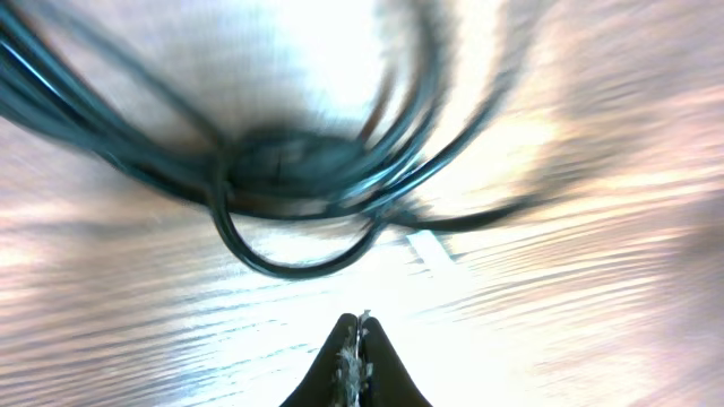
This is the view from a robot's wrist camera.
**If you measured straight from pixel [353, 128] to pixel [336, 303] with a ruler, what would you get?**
They're about 0.065 metres apart.

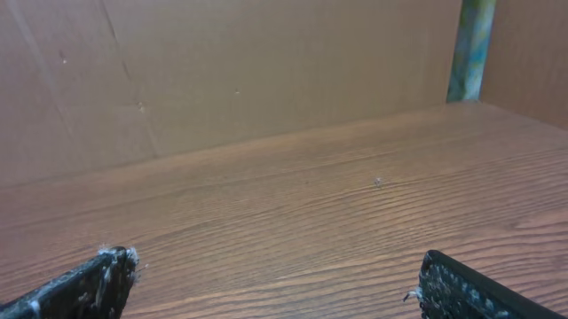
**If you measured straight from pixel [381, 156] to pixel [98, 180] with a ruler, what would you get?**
They're about 0.538 metres apart.

